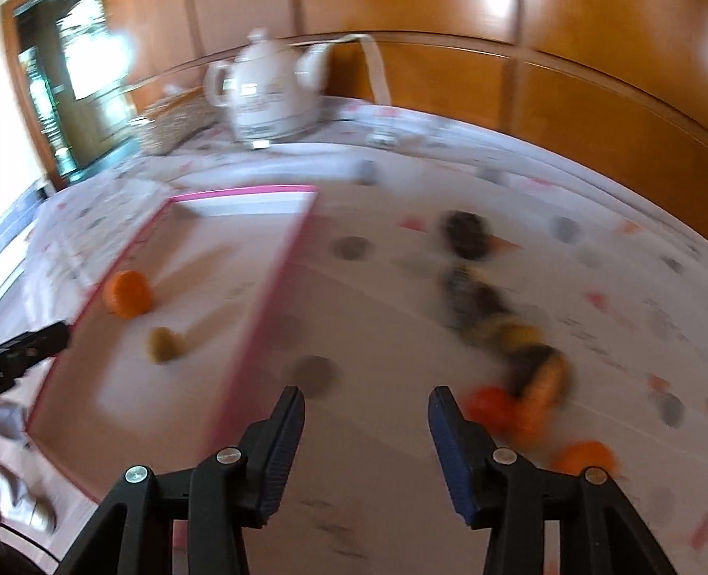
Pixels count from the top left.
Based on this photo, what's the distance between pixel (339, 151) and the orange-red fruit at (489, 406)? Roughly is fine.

304 mm

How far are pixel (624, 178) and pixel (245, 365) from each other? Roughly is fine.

470 mm

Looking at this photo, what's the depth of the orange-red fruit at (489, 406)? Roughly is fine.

153 mm

